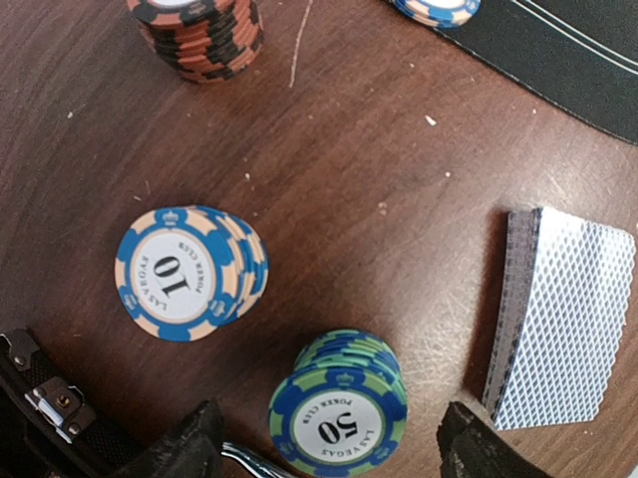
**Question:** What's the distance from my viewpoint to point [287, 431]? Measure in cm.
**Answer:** I'd estimate 8.7 cm.

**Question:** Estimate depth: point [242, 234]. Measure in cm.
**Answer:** I'd say 10.4 cm.

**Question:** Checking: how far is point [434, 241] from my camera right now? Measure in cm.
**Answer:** I'd estimate 12.1 cm.

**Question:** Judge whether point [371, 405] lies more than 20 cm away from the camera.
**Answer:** No

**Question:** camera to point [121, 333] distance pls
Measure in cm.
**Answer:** Depth: 11.7 cm.

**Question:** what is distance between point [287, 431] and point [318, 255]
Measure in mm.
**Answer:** Around 60 mm.

